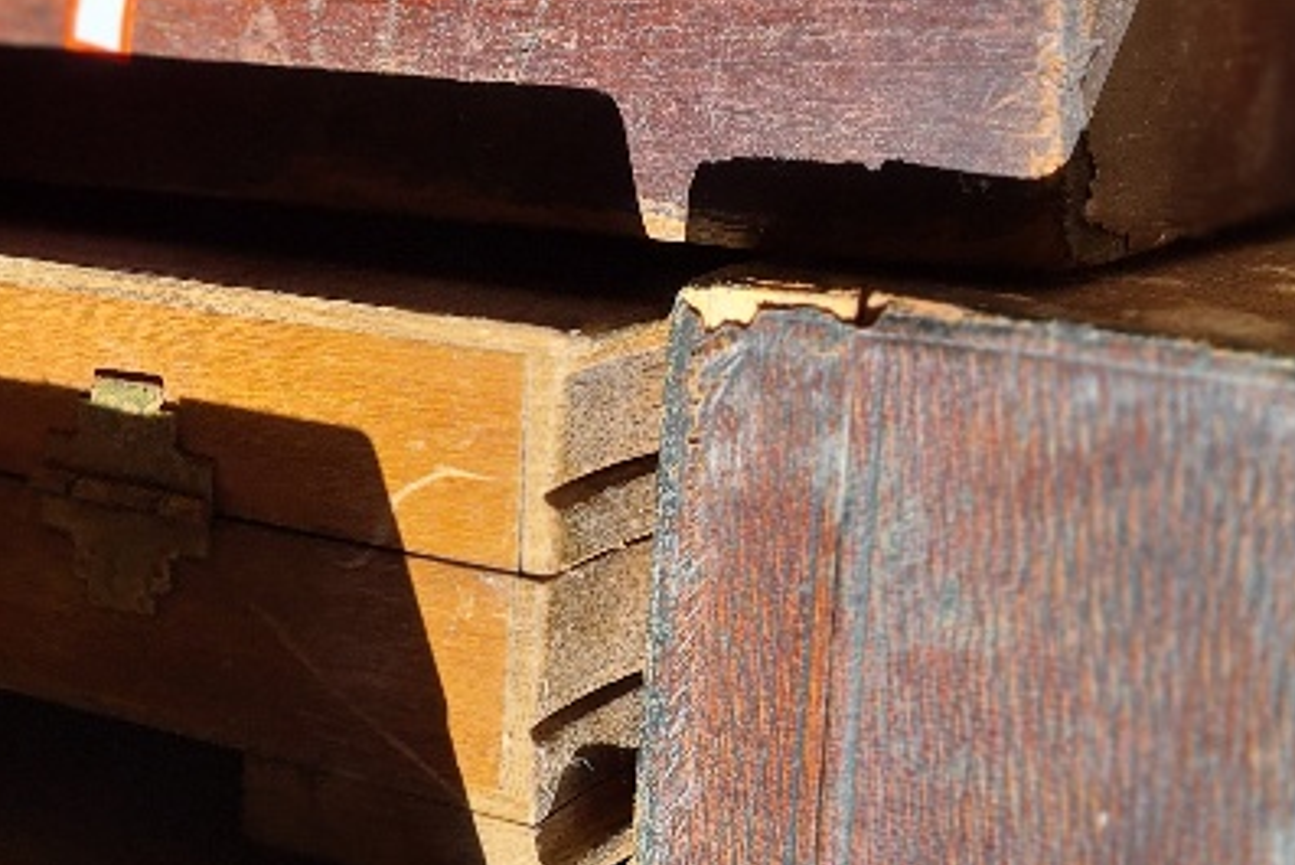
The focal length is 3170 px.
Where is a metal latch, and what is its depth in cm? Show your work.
Pixel: (125, 494)
Opposite edges: (112, 370), (138, 612)
Apparent size = sqrt((138 - 112)^2 + (612 - 370)^2) = 243 px
Real size: about 4.2 cm
Distance = focal length * real size / apparent size = 3170 * 4.2 / 243 = 54.8 cm
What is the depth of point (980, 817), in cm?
46.9
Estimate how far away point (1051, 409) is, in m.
0.46
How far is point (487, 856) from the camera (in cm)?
52.6
